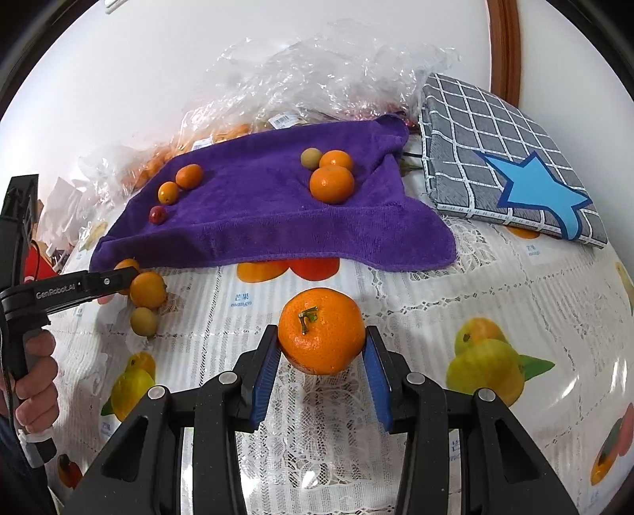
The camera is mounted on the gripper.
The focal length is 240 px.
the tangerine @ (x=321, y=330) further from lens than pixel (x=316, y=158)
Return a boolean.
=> false
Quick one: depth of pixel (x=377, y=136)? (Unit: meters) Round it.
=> Close to 0.24 meters.
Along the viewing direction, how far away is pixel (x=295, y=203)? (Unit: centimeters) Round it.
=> I'd estimate 23 centimeters.
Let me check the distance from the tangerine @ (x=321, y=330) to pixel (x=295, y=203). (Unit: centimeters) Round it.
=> Just about 16 centimeters.
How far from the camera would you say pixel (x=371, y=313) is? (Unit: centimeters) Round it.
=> Its depth is about 15 centimeters.
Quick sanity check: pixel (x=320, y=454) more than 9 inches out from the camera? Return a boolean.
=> false
